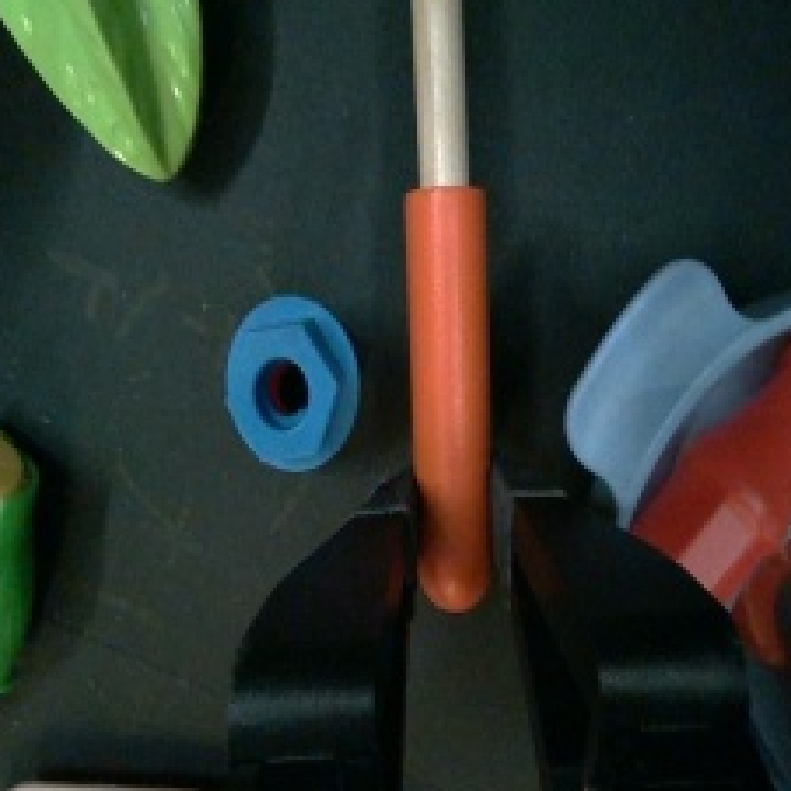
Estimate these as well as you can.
[request] How wide should I open the fingers to get around the orange grip at (446, 225) (centimetres)?
[reply] 1.7 cm
